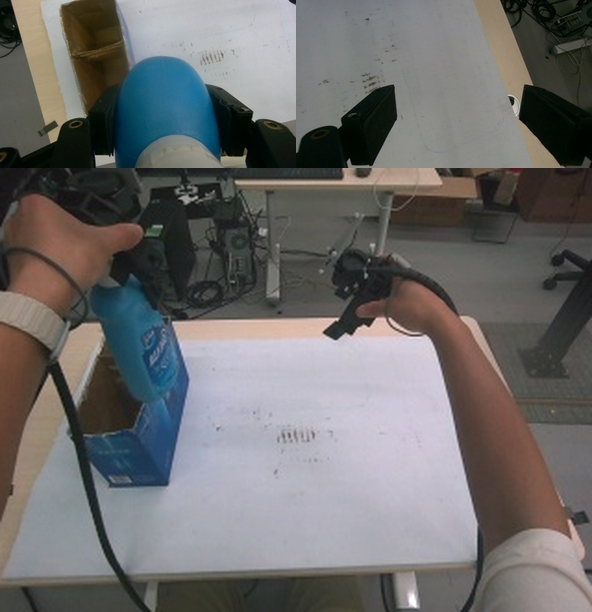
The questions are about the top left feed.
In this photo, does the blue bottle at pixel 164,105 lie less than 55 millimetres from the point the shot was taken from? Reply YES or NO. NO
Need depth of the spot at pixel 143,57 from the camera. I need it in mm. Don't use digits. four hundred thirty-nine millimetres
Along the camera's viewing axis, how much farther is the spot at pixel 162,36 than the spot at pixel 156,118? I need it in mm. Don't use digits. three hundred sixty-seven millimetres
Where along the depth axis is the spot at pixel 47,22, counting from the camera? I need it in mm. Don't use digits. four hundred forty millimetres
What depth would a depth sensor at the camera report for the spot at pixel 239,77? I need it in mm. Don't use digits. four hundred forty-six millimetres
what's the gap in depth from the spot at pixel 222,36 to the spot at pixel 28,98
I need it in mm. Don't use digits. six hundred seventy-six millimetres
